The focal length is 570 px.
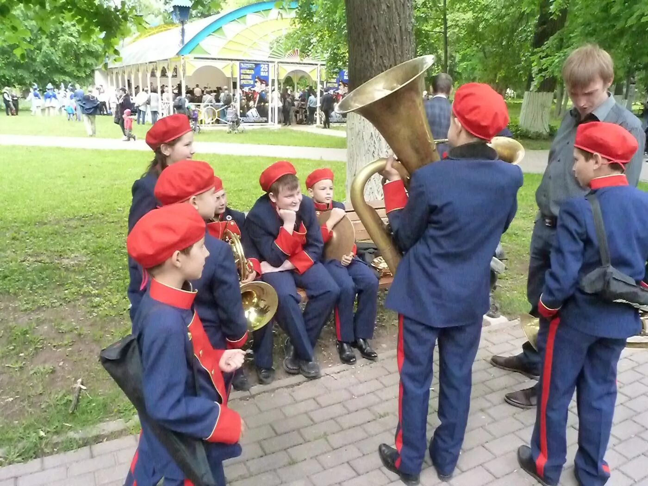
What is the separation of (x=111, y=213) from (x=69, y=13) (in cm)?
282

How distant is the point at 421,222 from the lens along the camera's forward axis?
8.36 feet

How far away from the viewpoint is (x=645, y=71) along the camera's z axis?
15.1m

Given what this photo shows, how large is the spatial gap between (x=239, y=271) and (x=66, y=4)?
170 inches

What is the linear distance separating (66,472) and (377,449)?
1633mm

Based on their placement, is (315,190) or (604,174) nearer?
(604,174)

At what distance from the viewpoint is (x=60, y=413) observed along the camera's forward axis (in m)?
3.37

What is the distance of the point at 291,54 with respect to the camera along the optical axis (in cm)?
2864

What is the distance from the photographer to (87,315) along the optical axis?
4.72 m

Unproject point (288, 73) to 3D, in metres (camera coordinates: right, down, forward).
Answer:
(-1.71, -8.17, 27.30)

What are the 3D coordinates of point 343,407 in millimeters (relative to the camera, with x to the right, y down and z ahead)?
(121, 1033, 3561)

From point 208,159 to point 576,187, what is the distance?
10.9m

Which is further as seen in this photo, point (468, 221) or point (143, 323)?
point (468, 221)

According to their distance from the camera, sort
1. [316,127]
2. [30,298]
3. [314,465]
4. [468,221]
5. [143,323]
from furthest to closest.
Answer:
[316,127]
[30,298]
[314,465]
[468,221]
[143,323]

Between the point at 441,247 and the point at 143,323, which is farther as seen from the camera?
the point at 441,247

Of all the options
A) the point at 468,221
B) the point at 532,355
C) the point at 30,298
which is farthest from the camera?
the point at 30,298

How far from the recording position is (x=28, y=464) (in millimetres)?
2955

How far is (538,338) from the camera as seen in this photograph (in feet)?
9.46

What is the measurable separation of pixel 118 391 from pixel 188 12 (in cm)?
1628

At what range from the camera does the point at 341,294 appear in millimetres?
4082

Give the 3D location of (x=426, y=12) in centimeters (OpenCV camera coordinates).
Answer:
(335, -752, 1847)

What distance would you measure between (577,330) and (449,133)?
1093 mm

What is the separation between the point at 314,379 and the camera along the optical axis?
153 inches
